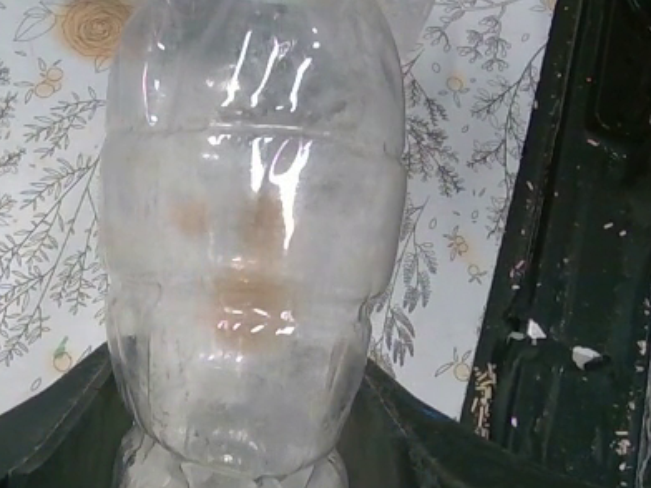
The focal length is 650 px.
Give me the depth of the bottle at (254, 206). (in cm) 9 cm
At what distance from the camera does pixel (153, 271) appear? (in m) 0.10 m
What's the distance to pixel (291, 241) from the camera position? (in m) 0.09 m
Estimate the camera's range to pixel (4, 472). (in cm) 7 cm
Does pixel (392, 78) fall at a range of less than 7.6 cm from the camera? No
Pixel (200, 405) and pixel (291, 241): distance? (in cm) 3 cm
